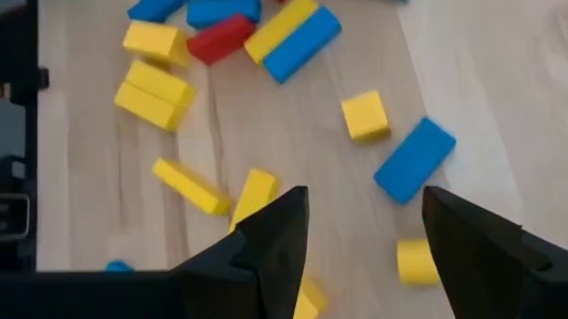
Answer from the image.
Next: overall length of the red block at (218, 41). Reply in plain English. Maybe 0.064 meters.
